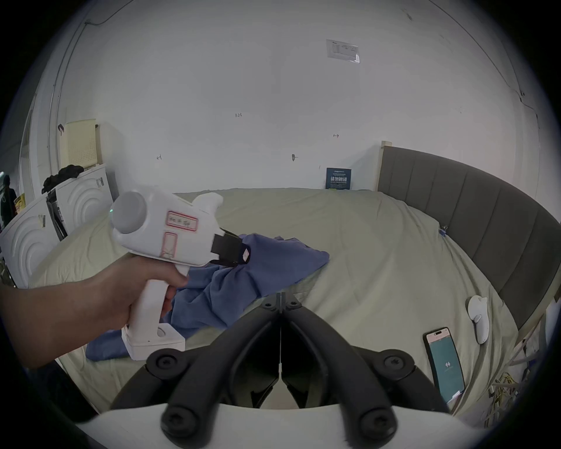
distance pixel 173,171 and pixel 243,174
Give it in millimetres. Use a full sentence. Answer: The straight-line distance between pixel 173,171 and pixel 243,174 is 545 millimetres.
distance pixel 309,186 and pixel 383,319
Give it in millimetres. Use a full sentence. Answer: The straight-line distance between pixel 309,186 and pixel 383,319 is 952 millimetres.
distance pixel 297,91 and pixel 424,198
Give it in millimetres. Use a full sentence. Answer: The straight-line distance between pixel 297,91 and pixel 424,198 is 913 millimetres.
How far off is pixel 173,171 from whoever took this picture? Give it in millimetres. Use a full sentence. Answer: Pixel 173,171 is at a depth of 1009 millimetres.
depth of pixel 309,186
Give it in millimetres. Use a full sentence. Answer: The depth of pixel 309,186 is 1088 millimetres.
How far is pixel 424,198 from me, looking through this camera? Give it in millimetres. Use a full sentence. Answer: The distance between the camera and pixel 424,198 comes out to 550 millimetres.
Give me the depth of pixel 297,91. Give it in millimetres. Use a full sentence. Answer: Relative to the camera, pixel 297,91 sits at a depth of 796 millimetres.
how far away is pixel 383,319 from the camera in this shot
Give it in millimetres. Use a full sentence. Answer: The camera depth at pixel 383,319 is 243 millimetres.
